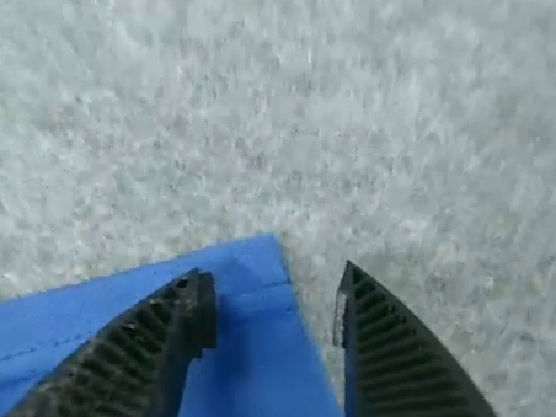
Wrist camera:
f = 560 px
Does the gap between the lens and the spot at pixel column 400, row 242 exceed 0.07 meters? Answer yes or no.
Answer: Yes
